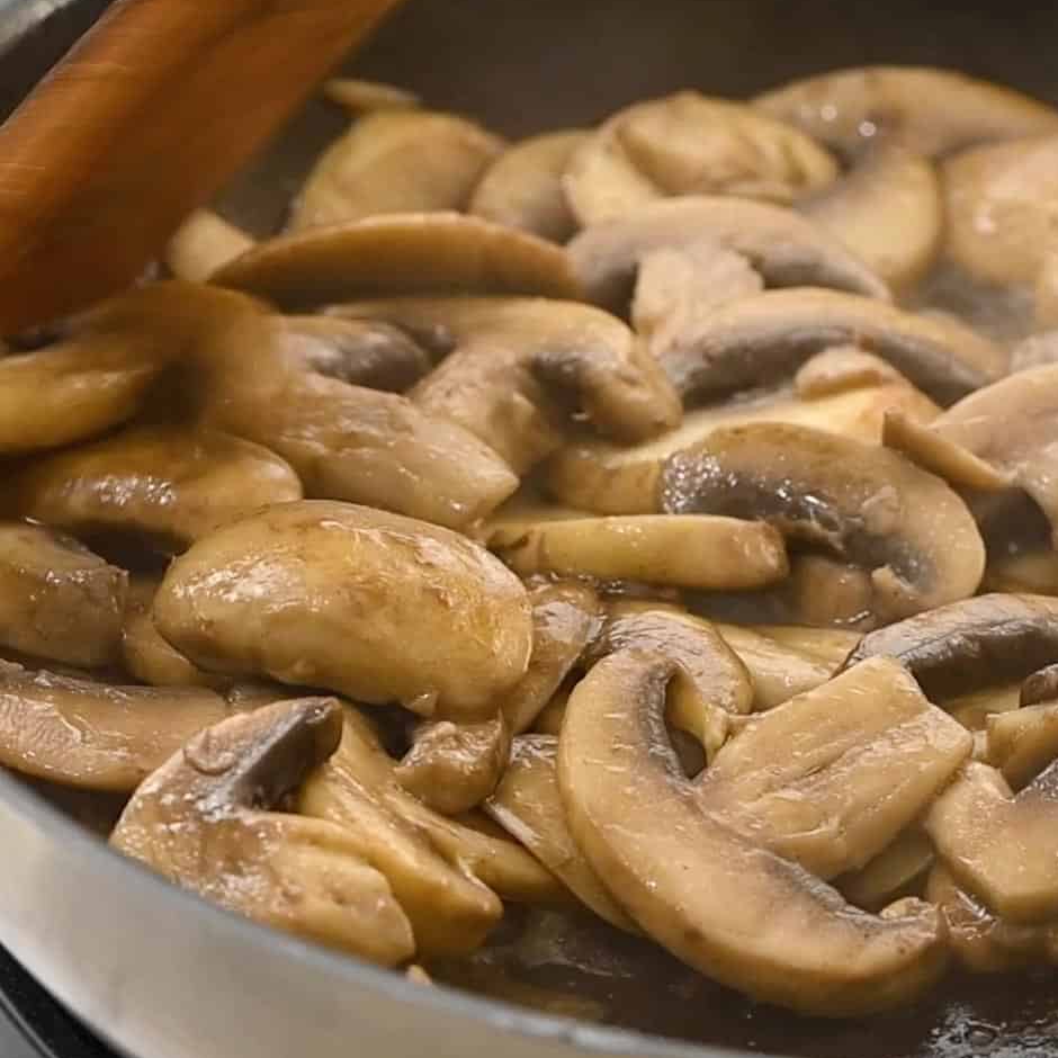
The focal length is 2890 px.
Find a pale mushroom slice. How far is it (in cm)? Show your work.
Position in the image: (720, 866)
Opposite edges: (563, 725), (887, 1006)
Apparent span = sqrt((887 - 563)^2 + (1006 - 725)^2) = 429 px
Real span: about 3.9 cm
Distance from the camera = focal length * real span / apparent span = 2890 * 3.9 / 429 = 26.3 cm
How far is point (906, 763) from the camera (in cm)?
27.8
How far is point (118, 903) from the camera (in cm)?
23.6
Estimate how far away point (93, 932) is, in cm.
24.3
